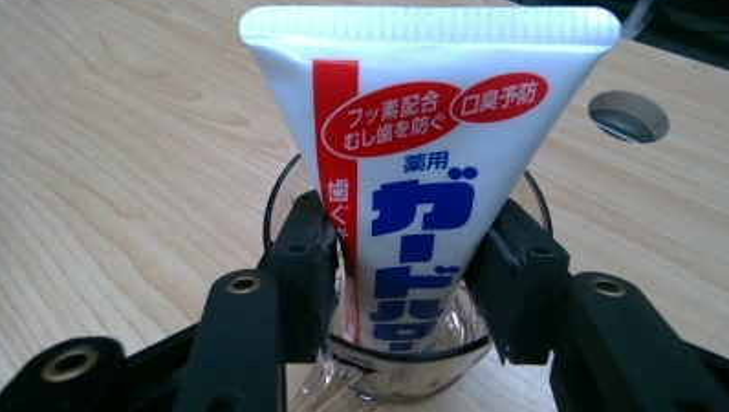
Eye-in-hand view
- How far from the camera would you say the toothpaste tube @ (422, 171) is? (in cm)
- 6.7 cm
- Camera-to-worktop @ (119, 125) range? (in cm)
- 27.8 cm
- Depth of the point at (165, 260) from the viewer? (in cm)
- 21.7 cm
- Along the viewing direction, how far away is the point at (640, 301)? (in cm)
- 6.5 cm
